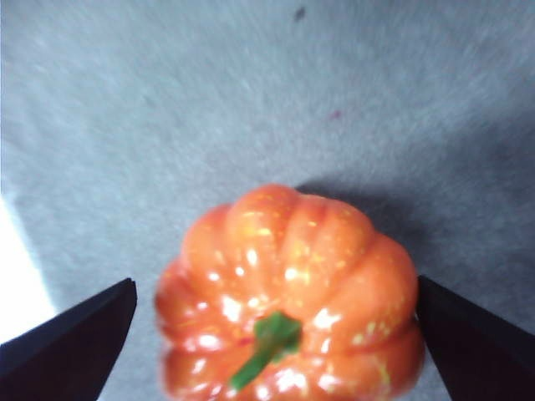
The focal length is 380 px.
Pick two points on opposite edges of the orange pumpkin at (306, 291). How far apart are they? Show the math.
Physical size ≈ 7.3 cm
Edge pixels: (157, 293), (416, 291)
Size in the image = √((416 − 157)² + (293 − 291)²) = 259 px
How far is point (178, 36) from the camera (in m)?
0.16
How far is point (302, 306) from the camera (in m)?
0.10
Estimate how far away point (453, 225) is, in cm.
14.3
